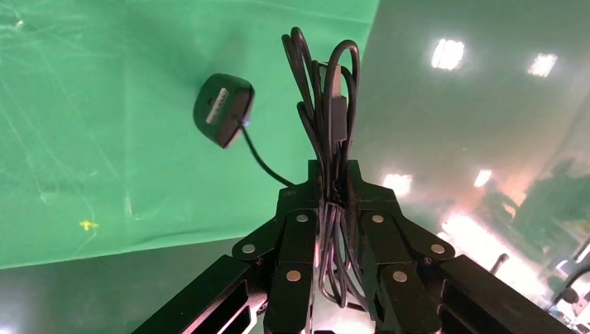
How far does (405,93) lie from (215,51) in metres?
0.276

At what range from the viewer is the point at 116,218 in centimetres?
38.0

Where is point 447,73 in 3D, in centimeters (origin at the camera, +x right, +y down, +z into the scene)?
(22.4, -13.8, 51.9)

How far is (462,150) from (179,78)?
1.747ft

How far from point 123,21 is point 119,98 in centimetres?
6.5

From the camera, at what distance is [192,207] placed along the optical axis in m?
0.421

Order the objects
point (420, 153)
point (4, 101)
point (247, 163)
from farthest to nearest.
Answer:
point (420, 153)
point (247, 163)
point (4, 101)

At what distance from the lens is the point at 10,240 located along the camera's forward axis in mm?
340

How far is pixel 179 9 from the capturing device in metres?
0.306

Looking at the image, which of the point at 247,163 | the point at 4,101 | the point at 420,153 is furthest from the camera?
the point at 420,153

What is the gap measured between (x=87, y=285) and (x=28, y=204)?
124 millimetres

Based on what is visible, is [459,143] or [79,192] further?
[459,143]

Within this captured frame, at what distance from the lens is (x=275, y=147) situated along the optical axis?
43.5cm

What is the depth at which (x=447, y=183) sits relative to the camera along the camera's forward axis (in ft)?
2.280

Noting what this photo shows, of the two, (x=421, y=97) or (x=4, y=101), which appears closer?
(x=4, y=101)

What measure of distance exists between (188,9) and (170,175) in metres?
0.166

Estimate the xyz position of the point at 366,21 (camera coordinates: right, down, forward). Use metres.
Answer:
(0.081, -0.164, 0.404)

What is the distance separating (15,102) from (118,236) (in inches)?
6.48

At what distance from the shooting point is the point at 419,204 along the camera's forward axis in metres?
0.679

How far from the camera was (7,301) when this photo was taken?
36.9cm

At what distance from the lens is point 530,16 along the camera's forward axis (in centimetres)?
54.6

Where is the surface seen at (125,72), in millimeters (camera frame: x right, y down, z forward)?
(-143, -80, 312)
